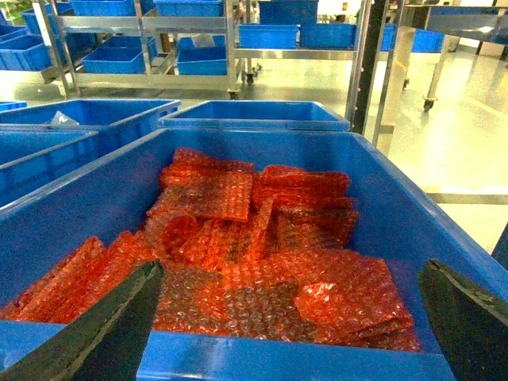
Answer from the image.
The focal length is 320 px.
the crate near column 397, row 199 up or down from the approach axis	down
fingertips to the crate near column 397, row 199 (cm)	24.4
